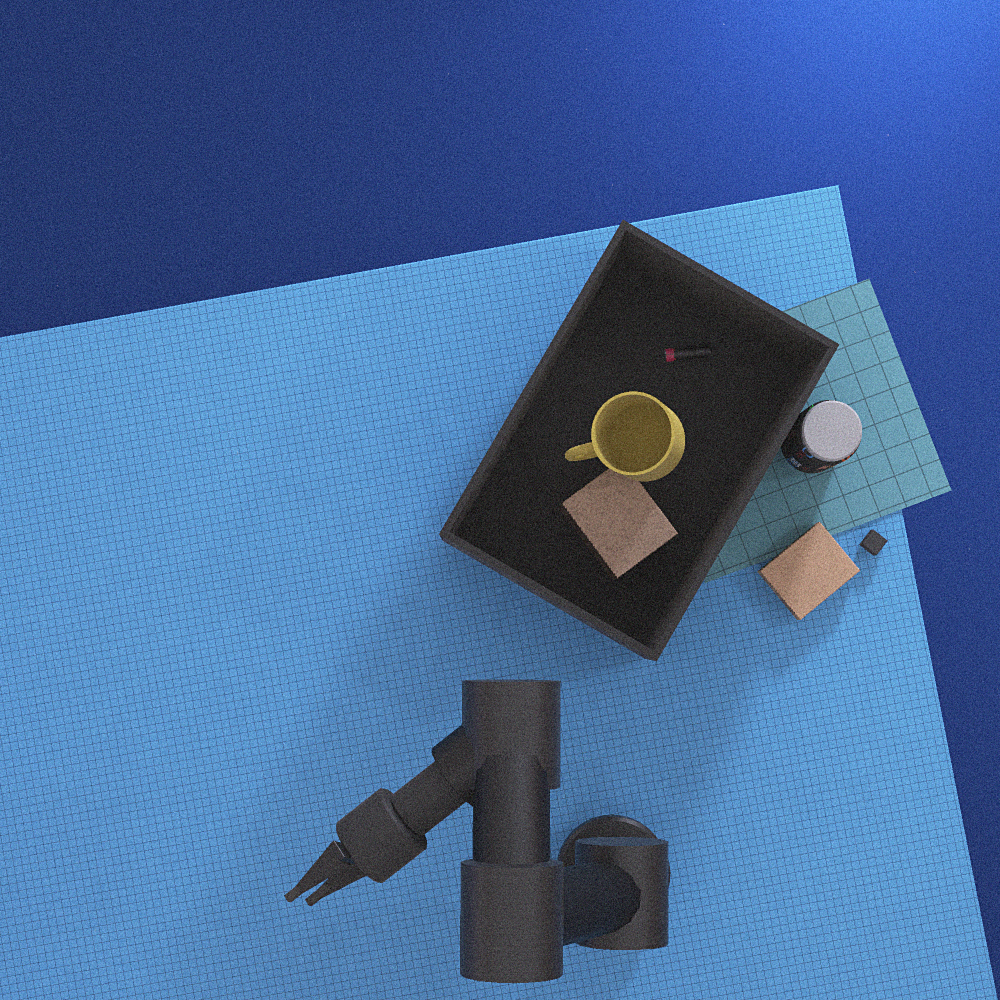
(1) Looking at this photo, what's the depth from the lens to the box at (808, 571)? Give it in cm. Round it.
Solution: 231 cm
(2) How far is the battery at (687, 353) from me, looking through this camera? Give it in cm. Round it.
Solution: 233 cm
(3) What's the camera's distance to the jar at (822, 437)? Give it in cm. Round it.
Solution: 219 cm
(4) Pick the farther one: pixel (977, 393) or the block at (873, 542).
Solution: Pixel (977, 393)
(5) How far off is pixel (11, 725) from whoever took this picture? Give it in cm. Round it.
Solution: 232 cm
